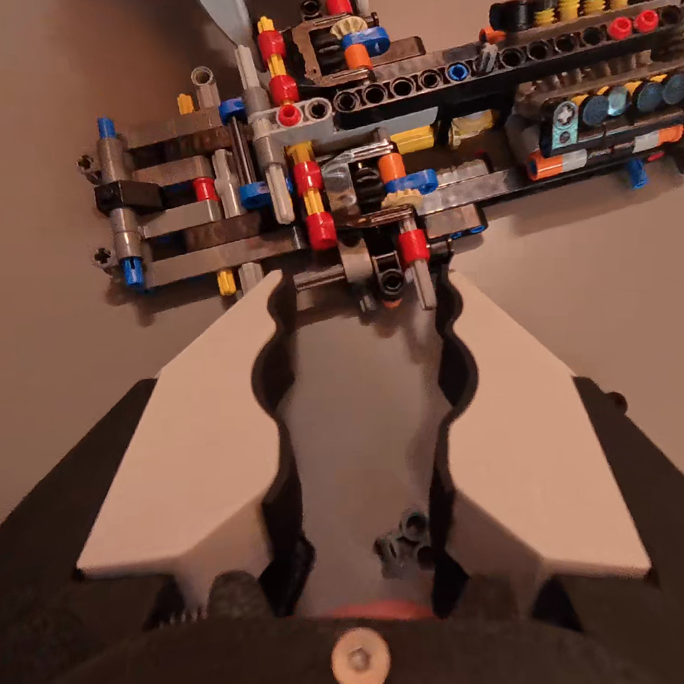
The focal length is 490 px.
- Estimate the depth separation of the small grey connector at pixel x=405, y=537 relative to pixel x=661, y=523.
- approximately 6.9 centimeters
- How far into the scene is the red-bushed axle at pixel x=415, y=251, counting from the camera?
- approximately 13.6 centimeters
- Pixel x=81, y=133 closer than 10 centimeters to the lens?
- no
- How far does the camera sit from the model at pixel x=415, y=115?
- approximately 14.2 centimeters
